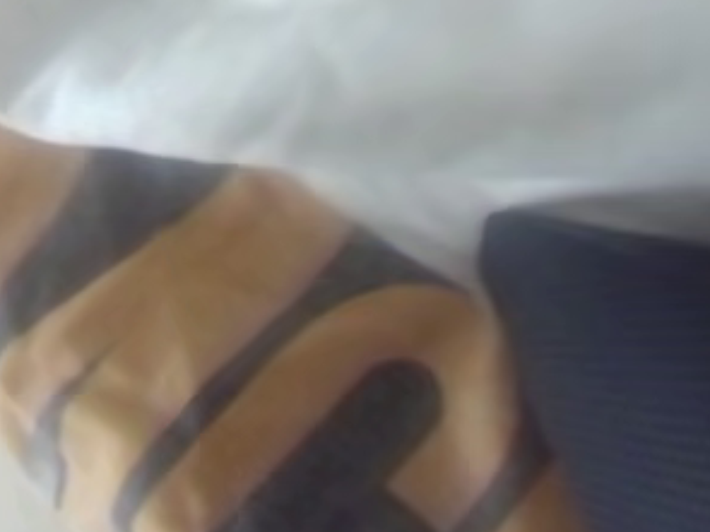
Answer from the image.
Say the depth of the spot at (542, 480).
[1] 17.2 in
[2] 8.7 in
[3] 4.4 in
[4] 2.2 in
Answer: 3
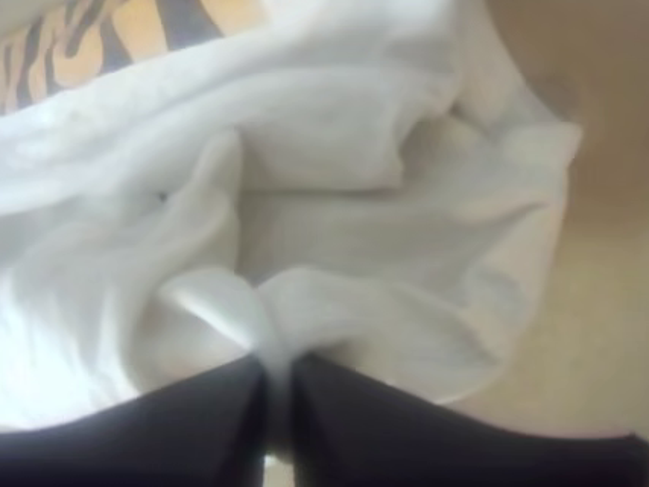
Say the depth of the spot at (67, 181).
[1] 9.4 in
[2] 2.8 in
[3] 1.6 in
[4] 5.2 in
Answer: 1
